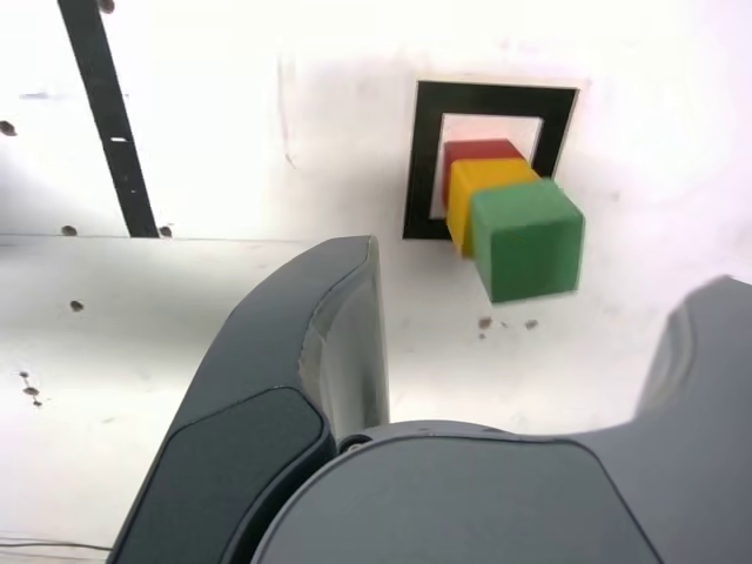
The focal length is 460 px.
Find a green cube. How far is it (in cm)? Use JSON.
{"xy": [529, 228], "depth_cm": 19.9}
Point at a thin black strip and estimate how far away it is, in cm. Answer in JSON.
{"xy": [87, 35], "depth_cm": 24.4}
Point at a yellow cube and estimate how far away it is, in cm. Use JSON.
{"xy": [474, 175], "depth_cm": 24.0}
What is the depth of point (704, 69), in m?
0.268
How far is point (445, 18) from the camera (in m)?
0.247
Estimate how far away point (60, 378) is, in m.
0.391
